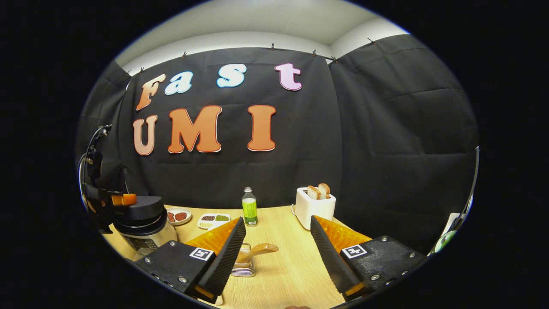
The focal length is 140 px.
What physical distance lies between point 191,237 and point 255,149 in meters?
0.589

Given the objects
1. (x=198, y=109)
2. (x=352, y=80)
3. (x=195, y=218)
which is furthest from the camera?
(x=352, y=80)

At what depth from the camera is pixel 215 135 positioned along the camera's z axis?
697 millimetres

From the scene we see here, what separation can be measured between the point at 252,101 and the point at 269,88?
0.150 metres

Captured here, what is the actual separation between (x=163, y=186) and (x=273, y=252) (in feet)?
2.562

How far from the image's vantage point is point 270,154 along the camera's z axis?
0.764 m

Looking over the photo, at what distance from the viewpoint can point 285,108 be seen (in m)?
0.776

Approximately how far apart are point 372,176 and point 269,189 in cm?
62.7

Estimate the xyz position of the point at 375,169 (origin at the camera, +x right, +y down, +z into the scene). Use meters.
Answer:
(0.583, 0.083, 0.656)

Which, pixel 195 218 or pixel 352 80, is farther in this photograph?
pixel 352 80

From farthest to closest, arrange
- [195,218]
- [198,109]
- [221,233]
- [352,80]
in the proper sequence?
1. [352,80]
2. [198,109]
3. [195,218]
4. [221,233]

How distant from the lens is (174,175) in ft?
2.150

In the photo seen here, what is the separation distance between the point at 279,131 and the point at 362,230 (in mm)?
908

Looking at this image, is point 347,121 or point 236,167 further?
point 347,121

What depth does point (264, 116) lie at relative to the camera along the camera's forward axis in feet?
2.454

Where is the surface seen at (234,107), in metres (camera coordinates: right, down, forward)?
(-0.238, -0.321, 0.713)

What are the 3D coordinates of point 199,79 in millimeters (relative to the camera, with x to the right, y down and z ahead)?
(-501, -573, 656)

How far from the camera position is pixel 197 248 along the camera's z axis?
63mm

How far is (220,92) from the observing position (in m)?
0.693

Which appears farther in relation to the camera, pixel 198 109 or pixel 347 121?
pixel 347 121

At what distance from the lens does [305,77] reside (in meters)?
0.820

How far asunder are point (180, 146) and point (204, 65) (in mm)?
665

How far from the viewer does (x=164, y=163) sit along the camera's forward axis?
25.08 inches
